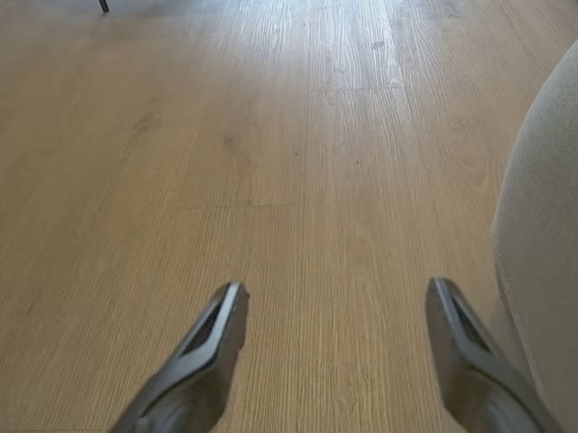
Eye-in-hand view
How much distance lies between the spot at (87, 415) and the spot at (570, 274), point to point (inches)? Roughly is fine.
17
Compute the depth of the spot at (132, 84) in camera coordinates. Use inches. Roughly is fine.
35
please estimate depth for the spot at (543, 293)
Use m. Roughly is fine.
0.28
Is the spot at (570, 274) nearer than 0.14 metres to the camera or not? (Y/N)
N
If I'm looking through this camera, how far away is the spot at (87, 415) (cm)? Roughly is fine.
44
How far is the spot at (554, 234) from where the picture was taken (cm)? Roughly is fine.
27
